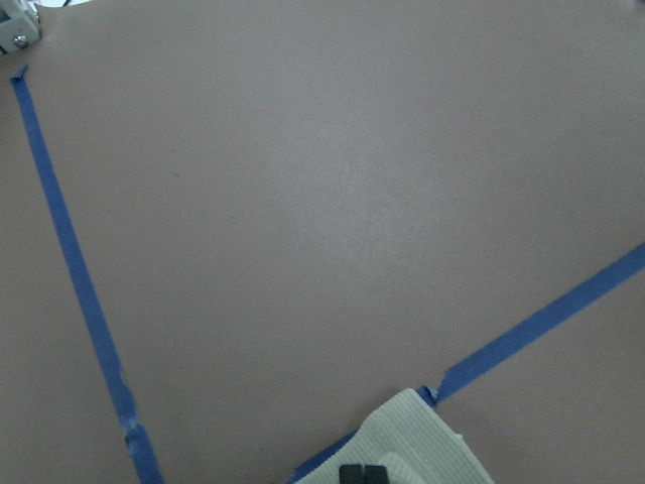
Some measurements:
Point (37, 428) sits 22.6 cm from the camera.
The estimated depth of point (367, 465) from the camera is 19.3 cm.
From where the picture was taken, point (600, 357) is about 21.0 cm away.
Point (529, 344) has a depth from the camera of 21.7 cm.
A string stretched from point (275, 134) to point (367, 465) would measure 19.7 cm.
